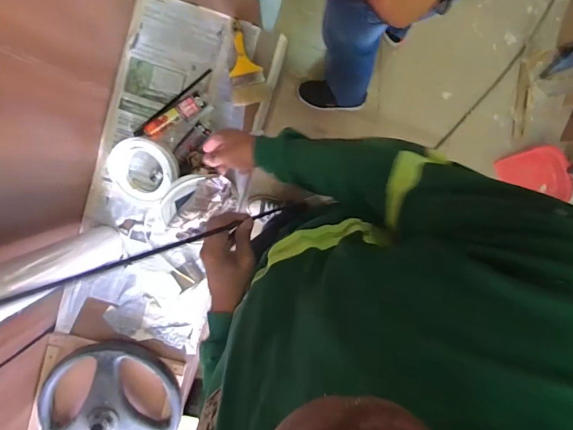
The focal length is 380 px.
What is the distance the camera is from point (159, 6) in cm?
103.4

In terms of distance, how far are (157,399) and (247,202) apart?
0.703 meters

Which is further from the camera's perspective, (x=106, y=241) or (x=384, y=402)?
(x=106, y=241)

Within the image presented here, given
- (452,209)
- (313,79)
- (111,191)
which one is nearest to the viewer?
(452,209)

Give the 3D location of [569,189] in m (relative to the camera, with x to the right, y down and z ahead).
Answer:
(1.064, -0.095, 1.382)

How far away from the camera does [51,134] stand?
2.828 ft

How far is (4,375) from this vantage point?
37.61 inches

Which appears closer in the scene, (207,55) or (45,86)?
(45,86)

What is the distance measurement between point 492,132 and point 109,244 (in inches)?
55.39

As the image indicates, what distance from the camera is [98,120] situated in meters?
1.030

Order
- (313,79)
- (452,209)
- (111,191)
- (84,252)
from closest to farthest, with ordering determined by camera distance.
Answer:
(452,209) → (84,252) → (111,191) → (313,79)

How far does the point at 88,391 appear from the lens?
1.094 metres

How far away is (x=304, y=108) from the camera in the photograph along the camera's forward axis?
4.814ft

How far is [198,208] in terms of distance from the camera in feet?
2.819

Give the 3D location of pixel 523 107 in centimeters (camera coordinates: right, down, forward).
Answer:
(90.5, -40.9, 141.0)

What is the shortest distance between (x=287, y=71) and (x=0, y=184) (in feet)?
3.239

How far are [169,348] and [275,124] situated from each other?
883mm

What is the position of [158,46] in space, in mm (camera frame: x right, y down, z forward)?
(-352, -465, 1059)

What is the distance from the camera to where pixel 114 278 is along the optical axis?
1.121m

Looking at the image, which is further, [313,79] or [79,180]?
[313,79]

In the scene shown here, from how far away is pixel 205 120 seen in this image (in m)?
1.060

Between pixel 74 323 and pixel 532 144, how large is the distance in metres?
1.696

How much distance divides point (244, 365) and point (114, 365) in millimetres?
934
